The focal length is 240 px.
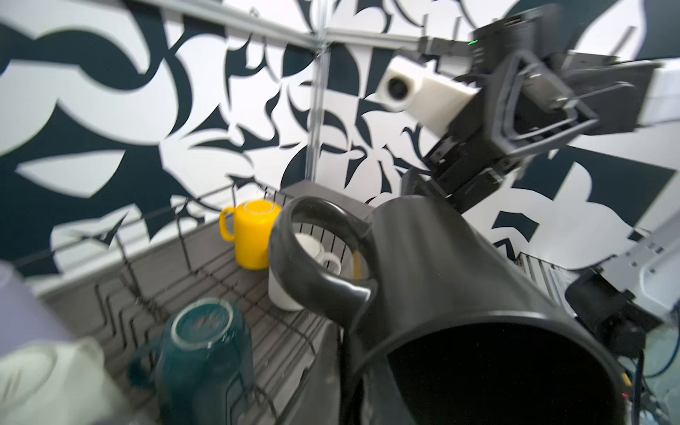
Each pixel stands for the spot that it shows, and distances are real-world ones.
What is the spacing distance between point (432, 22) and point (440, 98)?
534mm

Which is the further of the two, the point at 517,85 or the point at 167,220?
the point at 167,220

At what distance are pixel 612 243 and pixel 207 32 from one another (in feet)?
3.341

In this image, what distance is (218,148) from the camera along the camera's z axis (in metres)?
0.585

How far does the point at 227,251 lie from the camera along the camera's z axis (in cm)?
49.5

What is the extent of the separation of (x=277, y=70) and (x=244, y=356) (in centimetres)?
65.9

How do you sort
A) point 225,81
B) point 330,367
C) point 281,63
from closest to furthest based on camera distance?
point 330,367 < point 225,81 < point 281,63

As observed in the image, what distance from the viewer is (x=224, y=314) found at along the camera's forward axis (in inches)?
8.47

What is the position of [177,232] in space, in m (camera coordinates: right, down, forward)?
(-0.396, 0.060, 0.553)

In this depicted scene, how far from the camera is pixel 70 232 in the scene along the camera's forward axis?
0.393 metres

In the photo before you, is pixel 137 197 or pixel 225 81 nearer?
pixel 137 197

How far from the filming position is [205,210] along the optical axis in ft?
1.985

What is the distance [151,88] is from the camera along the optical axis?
0.431 meters

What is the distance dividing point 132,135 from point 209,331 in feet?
1.374

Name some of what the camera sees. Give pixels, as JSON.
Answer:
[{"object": "white mug", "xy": [282, 295]}]

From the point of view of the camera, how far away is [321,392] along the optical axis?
0.201 feet

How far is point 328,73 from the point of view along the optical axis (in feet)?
2.556

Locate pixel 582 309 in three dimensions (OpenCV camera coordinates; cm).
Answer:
(34.6, 14.5, 34.7)
